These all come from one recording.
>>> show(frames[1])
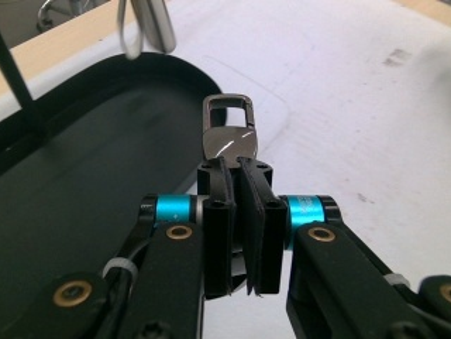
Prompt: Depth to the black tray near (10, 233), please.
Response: 227 mm, roughly.

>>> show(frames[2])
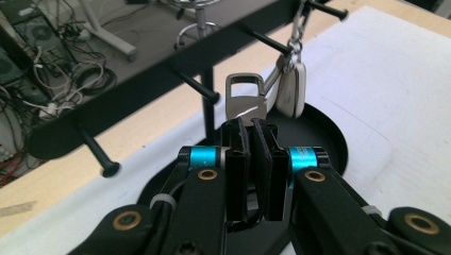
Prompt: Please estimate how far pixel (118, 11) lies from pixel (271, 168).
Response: Just about 2067 mm.

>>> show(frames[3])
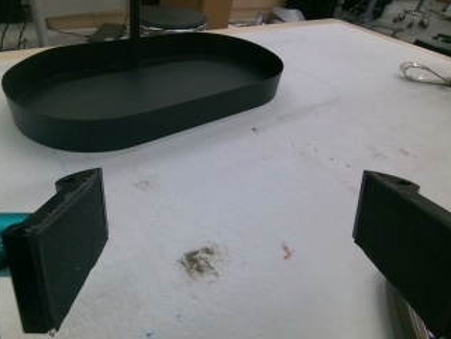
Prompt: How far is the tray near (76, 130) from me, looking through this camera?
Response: 221 mm.

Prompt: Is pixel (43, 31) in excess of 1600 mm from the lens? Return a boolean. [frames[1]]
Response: false

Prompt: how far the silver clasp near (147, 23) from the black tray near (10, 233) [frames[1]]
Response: It comes to 198 mm.

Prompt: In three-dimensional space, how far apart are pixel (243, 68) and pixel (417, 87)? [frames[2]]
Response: I get 302 mm.

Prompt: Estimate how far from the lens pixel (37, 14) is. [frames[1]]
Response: About 1310 mm from the camera.

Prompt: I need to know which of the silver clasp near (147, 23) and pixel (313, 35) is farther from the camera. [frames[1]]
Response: That's pixel (313, 35).

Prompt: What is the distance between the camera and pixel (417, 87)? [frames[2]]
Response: About 389 mm from the camera.

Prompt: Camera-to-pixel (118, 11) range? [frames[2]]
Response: 1744 mm or so.

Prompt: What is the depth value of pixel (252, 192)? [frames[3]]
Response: Depth: 231 mm.

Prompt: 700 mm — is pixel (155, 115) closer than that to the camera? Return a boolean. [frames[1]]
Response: true

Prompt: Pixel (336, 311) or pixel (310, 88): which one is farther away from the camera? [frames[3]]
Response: It's pixel (310, 88).

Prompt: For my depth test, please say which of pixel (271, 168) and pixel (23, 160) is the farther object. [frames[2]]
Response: Pixel (23, 160) is more distant.

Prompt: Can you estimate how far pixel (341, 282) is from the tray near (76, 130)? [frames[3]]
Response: I'd say 207 mm.

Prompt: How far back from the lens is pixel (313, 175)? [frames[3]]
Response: It's about 259 mm away.

